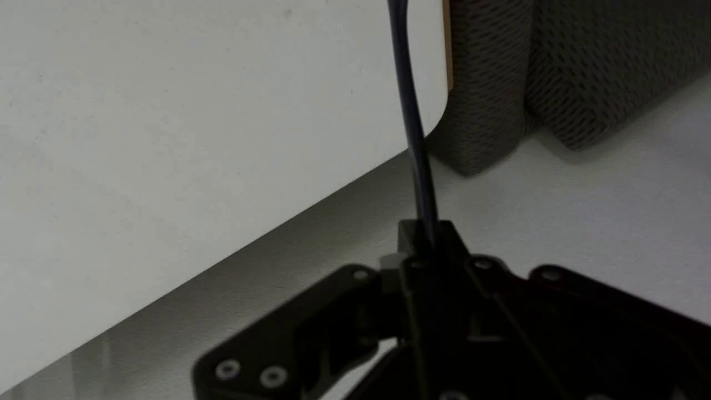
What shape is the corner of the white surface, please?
Rounded
The spot at pixel column 103, row 171 is how far from the camera (inches)? Round it.
About 12 inches.
How far from the camera would you say the white table located at column 193, row 128 is (inches)? Round it.
About 13 inches.
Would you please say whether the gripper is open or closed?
The gripper is closed, with its fingers together around a dark cable.
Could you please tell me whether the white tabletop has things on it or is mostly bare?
The visible part of the white tabletop is mostly bare.
